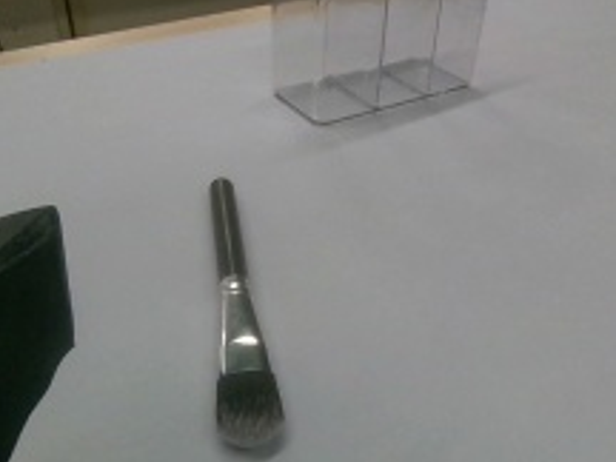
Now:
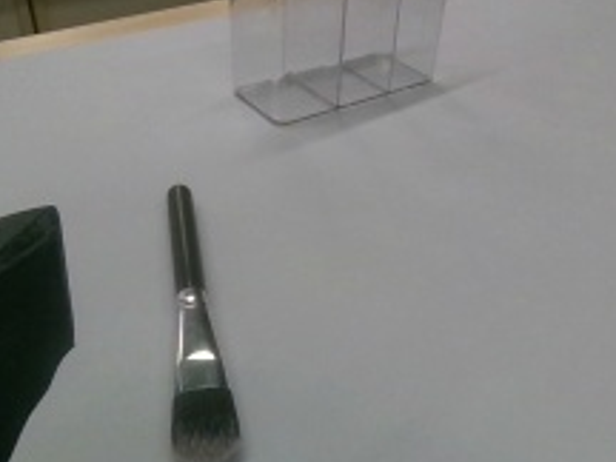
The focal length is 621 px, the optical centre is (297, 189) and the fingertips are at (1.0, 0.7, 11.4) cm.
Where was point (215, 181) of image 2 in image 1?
[254, 177]
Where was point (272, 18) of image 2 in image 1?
[314, 22]
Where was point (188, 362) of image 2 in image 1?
[232, 346]
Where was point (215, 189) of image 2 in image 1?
[255, 185]
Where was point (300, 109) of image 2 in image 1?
[340, 110]
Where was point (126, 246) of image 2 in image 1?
[168, 236]
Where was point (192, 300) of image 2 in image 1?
[235, 287]
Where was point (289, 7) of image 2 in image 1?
[331, 12]
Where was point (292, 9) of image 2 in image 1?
[333, 15]
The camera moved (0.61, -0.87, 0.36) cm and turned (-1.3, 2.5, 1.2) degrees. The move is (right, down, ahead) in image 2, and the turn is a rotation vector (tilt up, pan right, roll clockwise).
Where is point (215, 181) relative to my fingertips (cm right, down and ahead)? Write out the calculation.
Same point in image 1: (254, 177)
Lens distortion: small
With the camera's turn undone = (254, 177) rotated by (1.3, -2.5, -1.2) degrees = (226, 164)
Disparity in y = 164 - 181 = -17 px
Pixels from centre = 164 - 189 = -25 px
Depth = (focal length · move down - pixels from centre · move ahead) / disparity = (621 · (-0.87) - (-25) · 0.36) / (-17) = (-540.27 - (-9)) / (-17) = -531.27 / (-17) = 31.3 cm
Right of the camera = (x - centre x) · depth / focal length = (215 - 297) · 31.3 / 621 = -4.1 cm
Down from the camera = (y - centre y) · depth / focal length = (181 - 189) · 31.3 / 621 = -0.4 cm
Offset = (right, down, depth) - fingertips = (-4.1, -0.4, 31.3) - (1.0, 0.7, 11.4) = (-5.1, -1.1, 19.9) cm
Would the fingertips close on that exact spot? no
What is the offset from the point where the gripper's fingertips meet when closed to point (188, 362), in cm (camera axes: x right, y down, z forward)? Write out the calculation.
Same point in image 1: (232, 346)
Lens distortion: small
With the camera's turn undone = (232, 346) rotated by (1.3, -2.5, -1.2) degrees = (208, 334)
Disparity in y = 334 - 362 = -28 px
Pixels from centre = 334 - 189 = 145 px
Depth = (focal length · move down - pixels from centre · move ahead) / disparity = (621 · (-0.87) - 145 · 0.36) / (-28) = (-540.27 - 52.2) / (-28) = -592.47 / (-28) = 21.2 cm
Right of the camera = (x - centre x) · depth / focal length = (188 - 297) · 21.2 / 621 = -3.7 cm
Down from the camera = (y - centre y) · depth / focal length = (362 - 189) · 21.2 / 621 = 5.9 cm
Offset = (right, down, depth) - fingertips = (-3.7, 5.9, 21.2) - (1.0, 0.7, 11.4) = (-4.7, 5.2, 9.8) cm
Would the fingertips close on that exact spot? no
